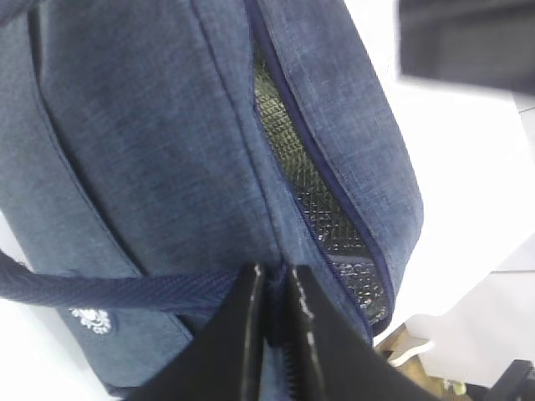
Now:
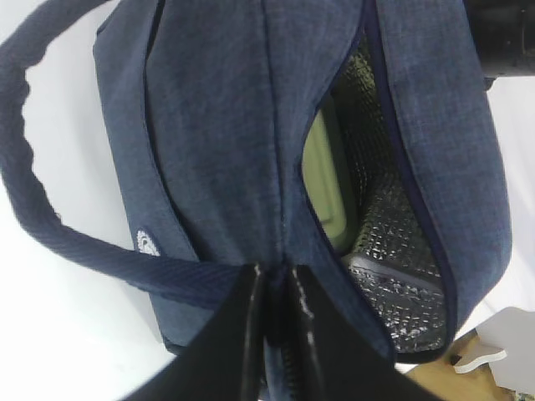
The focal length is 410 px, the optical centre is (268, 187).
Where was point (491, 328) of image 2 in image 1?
[417, 323]
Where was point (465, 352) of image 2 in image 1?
[396, 345]
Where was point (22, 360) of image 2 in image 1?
out of view
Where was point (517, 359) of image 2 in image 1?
[443, 349]
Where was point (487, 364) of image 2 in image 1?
[417, 356]
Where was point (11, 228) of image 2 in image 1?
out of view
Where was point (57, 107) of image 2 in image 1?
out of view
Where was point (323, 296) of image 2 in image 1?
on the gripper
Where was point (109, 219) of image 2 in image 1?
out of view
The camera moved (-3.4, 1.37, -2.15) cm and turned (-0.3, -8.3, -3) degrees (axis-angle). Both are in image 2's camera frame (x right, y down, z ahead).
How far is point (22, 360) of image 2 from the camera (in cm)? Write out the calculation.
Same point in image 1: out of view, so can't triangulate
Depth ≈ 24.8 cm
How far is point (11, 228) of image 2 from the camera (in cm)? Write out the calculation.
Same point in image 1: out of view, so can't triangulate
Depth ≈ 25.3 cm
